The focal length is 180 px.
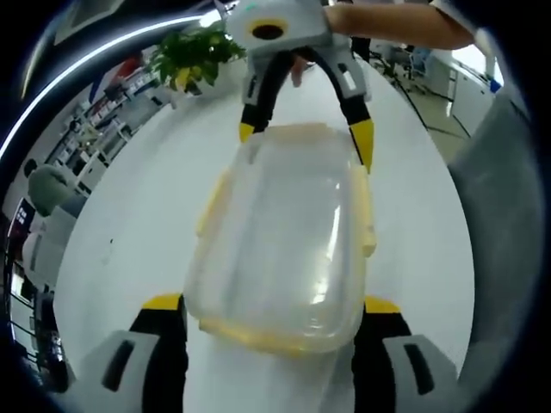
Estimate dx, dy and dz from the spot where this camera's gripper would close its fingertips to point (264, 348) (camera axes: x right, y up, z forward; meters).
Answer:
(-0.001, -0.018, -0.050)

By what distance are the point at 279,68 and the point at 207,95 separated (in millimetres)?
550

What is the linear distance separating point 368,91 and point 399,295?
179mm

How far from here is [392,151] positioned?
0.684ft

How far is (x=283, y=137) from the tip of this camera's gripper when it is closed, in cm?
12.6

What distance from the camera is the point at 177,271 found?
0.195 meters

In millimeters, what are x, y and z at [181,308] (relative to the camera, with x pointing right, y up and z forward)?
(-52, -54, 85)

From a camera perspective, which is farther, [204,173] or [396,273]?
[204,173]

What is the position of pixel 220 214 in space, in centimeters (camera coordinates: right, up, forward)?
(-3.9, -0.1, 13.3)

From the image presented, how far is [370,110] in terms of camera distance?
276 mm

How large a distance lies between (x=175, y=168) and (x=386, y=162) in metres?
0.374

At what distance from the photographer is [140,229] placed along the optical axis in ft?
0.852

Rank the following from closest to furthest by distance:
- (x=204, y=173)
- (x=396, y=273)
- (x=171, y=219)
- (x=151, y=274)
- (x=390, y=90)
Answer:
1. (x=396, y=273)
2. (x=151, y=274)
3. (x=171, y=219)
4. (x=204, y=173)
5. (x=390, y=90)

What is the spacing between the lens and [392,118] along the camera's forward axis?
0.251 m

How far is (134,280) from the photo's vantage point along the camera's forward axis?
205 mm

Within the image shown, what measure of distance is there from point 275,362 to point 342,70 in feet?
0.848

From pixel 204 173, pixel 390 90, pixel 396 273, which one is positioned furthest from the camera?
pixel 390 90

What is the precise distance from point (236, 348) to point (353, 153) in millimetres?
204

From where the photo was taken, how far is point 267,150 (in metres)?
0.160

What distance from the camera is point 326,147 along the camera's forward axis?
0.469 ft

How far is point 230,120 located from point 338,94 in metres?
0.318

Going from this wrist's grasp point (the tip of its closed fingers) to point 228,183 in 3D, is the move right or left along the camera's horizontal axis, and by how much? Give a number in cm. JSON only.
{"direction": "left", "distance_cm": 3.2}

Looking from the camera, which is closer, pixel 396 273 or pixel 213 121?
pixel 396 273

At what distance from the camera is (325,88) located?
1.214ft

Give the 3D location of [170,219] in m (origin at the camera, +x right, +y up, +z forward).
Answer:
(-0.156, -0.009, 0.247)

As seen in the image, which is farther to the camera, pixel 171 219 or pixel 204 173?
pixel 204 173

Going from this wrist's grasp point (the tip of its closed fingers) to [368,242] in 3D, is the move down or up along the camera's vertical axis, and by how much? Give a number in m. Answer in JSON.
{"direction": "up", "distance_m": 0.034}
